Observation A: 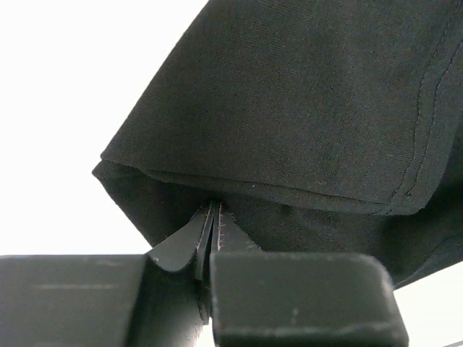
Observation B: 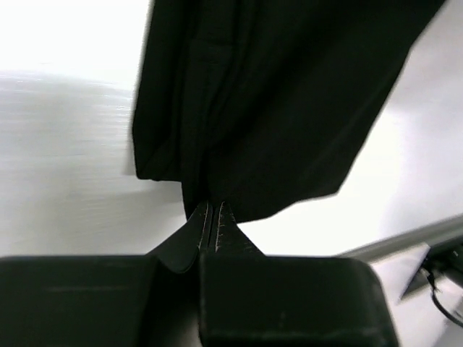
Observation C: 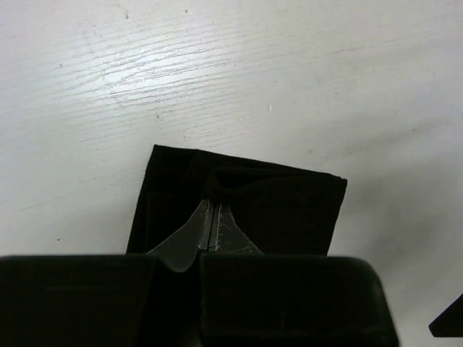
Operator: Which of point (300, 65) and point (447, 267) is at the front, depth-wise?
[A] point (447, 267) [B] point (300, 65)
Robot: B
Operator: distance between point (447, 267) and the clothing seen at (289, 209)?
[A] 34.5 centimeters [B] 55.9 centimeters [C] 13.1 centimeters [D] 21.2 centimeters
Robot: D
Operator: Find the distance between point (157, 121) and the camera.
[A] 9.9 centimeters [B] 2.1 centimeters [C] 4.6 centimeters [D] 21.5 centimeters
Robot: D
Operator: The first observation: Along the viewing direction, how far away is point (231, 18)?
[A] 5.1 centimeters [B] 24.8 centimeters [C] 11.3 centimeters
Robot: C
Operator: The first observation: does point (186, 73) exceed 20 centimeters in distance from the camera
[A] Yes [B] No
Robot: B
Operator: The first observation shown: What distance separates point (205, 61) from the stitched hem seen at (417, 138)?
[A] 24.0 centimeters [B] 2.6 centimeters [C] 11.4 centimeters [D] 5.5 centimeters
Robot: C
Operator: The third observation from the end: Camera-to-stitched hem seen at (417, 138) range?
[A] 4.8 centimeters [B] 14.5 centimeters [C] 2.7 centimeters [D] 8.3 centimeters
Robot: B
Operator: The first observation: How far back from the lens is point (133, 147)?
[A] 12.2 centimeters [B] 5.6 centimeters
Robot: A
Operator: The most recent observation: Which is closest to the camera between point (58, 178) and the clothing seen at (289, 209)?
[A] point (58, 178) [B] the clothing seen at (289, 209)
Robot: A
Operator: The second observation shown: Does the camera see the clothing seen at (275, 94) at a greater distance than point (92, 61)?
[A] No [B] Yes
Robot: B
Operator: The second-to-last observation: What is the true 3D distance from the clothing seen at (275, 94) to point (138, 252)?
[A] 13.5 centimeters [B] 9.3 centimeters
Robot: A
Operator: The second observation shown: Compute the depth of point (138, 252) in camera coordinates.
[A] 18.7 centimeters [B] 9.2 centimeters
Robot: A
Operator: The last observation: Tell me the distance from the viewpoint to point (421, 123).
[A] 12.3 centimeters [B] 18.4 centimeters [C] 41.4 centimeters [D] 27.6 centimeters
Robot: D
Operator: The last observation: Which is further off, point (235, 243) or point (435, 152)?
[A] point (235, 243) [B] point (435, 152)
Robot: B
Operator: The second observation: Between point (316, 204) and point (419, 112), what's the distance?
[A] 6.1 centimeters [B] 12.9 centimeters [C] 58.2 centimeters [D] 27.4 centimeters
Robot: B
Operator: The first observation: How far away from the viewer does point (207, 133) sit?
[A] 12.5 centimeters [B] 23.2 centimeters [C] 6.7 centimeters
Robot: A
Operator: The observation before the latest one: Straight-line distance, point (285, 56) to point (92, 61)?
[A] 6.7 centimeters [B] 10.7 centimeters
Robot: B
